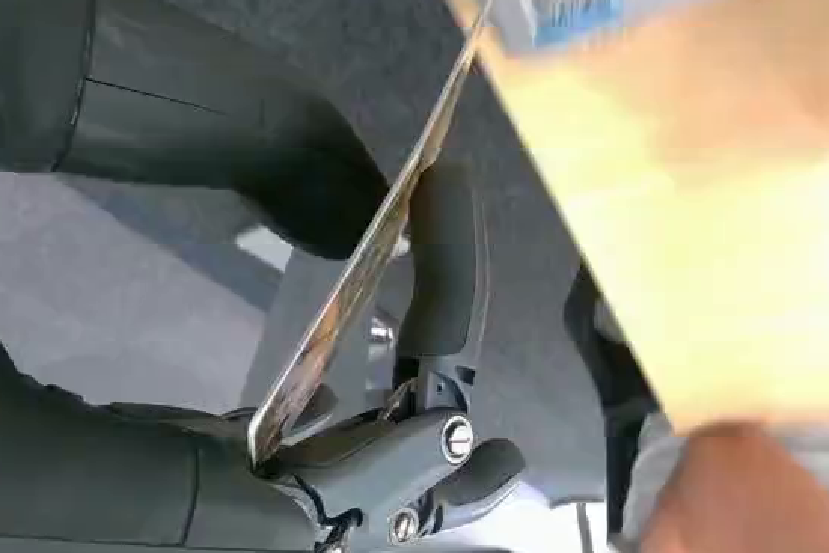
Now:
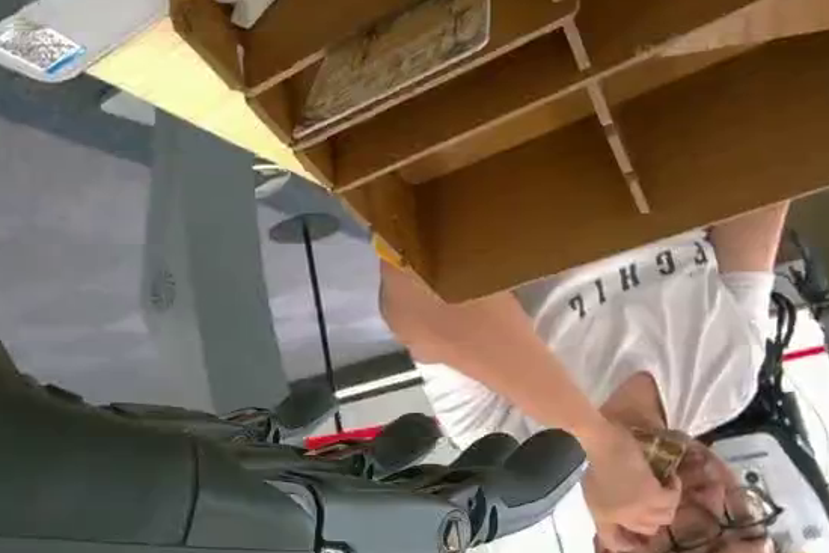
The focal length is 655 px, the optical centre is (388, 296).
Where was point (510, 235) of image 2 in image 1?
out of view
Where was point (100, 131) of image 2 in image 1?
[227, 265]
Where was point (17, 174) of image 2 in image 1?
[133, 291]
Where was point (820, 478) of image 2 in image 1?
out of view
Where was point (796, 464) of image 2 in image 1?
out of view
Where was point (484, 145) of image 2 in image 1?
out of view
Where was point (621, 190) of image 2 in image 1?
out of view
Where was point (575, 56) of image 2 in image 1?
out of view
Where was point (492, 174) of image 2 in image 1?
out of view
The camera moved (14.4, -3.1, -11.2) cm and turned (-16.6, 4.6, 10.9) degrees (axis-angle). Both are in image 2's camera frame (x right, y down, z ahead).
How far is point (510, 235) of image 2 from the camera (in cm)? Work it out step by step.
Same point in image 1: out of view, so can't triangulate
Depth ~ 28.9 cm
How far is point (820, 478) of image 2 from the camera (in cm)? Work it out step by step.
Same point in image 1: out of view, so can't triangulate
Depth ~ 162.6 cm
